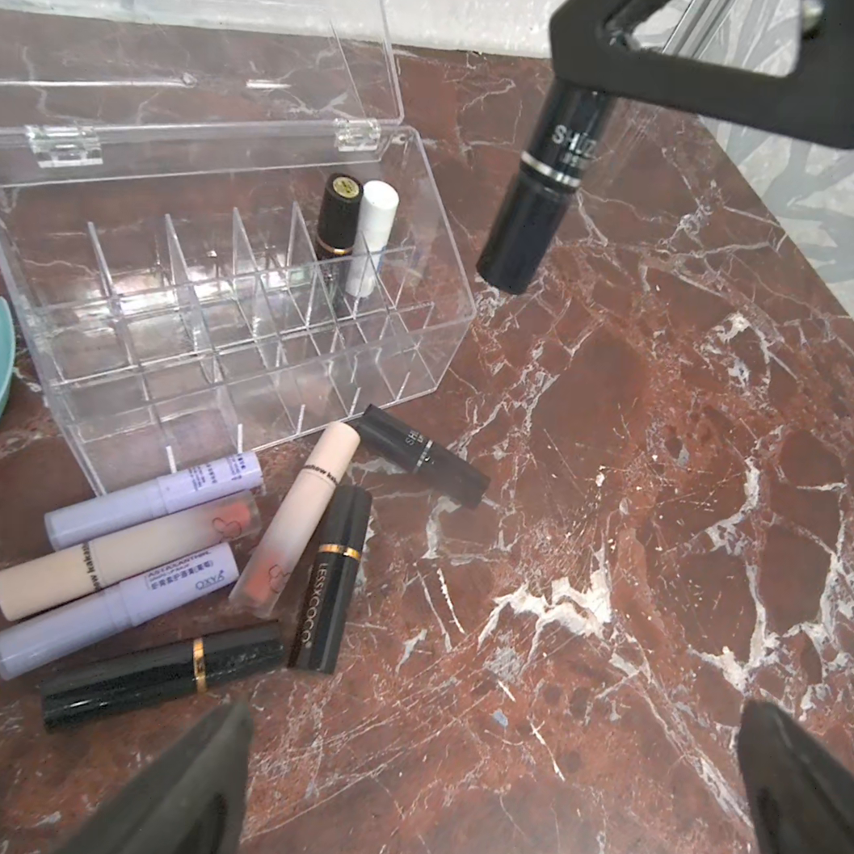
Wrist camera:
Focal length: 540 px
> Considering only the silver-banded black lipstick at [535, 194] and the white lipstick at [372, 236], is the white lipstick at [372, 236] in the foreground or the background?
the background
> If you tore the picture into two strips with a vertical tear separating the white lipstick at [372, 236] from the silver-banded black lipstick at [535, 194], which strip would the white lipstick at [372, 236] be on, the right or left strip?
left
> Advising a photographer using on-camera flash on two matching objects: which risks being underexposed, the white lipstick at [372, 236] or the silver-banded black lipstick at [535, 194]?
the white lipstick
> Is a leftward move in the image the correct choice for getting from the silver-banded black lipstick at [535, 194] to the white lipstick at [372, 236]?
yes
